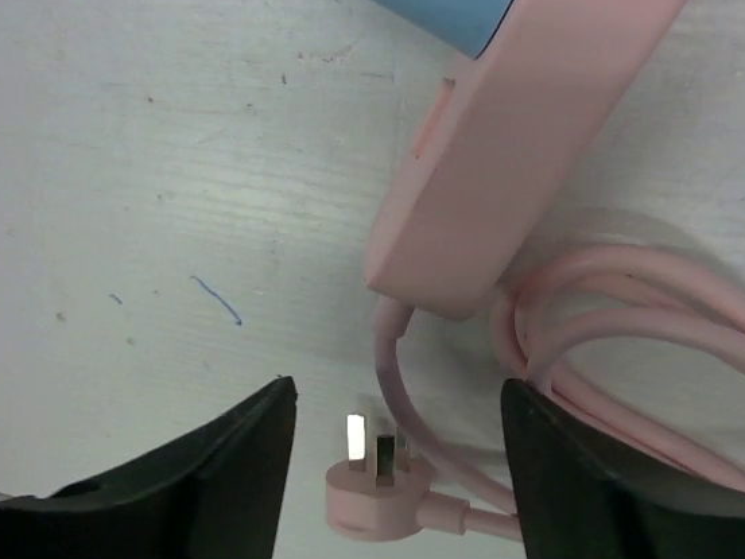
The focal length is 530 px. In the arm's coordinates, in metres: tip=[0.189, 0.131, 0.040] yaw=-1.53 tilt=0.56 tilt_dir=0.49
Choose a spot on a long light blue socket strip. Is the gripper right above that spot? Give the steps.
Long light blue socket strip: at (465, 22)
Where the gripper would land: (398, 390)
Gap right in the image ≈ 0.019 m
Gap up in the image ≈ 0.087 m
Image right, in the arm's axes = (cos(yaw), sin(yaw)) = (cos(-1.53), sin(-1.53)) = (0.041, -0.999)
Image up, in the arm's axes = (-sin(yaw), cos(yaw)) = (0.999, 0.041)
Move = gap right × image right + gap up × image up = 0.019 × (0.041, -0.999) + 0.087 × (0.999, 0.041) = (0.088, -0.015) m
Goal = tip + move = (0.189, 0.131) + (0.088, -0.015) = (0.277, 0.116) m
Distance to move = √(0.088² + (-0.015)²) = 0.089 m
Lined up (within 0.02 m)? 0.089 ≥ 0.02, so no
